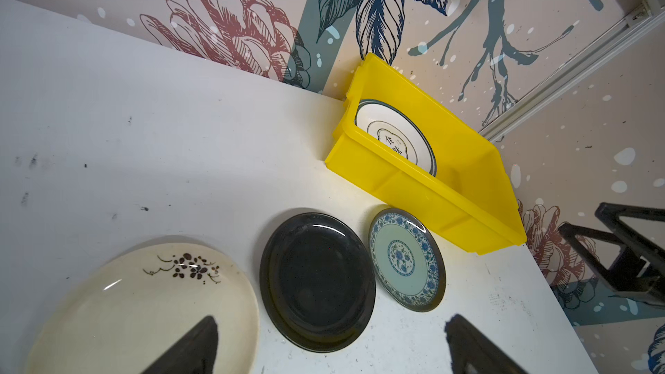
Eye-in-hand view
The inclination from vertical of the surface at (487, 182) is 7°.
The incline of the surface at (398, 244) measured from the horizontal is 1°.
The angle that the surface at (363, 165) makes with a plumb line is 7°.
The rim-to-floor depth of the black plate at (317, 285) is 0.015 metres.
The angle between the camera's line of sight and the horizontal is 46°.
